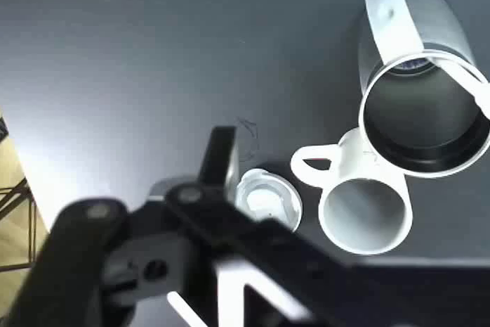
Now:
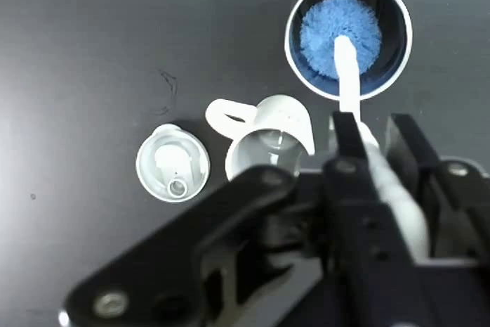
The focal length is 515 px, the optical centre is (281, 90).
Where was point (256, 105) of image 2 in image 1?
[338, 142]
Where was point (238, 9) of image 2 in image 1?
[305, 49]
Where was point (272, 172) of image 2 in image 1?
on the gripper
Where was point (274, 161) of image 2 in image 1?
[367, 200]
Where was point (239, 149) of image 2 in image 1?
[330, 198]
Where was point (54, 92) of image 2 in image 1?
[144, 152]
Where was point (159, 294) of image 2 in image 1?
on the gripper
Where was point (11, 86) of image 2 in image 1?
[105, 151]
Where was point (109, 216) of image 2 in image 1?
hidden
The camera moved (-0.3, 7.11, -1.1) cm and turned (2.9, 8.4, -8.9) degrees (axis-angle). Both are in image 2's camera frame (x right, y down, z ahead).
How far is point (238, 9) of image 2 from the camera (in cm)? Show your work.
Match in image 1: (305, 49)
Lens distortion: small
With the camera's turn undone = (305, 49) rotated by (-2.9, -8.4, 8.9) degrees = (234, 73)
Shift in y = 73 - 9 = 64 px
Pixels from centre = 73 - 90 = -17 px
Depth = (focal length * move down - pixels from centre * move ahead) / shift = (515 * 7.11 - (-17) * (-1.1)) / 64 = (3661.65 - 18.7) / 64 = 3642.95 / 64 = 56.9 cm
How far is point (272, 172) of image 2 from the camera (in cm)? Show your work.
Match in image 1: it moves with the camera, so can't triangulate
Depth ~ 12.2 cm
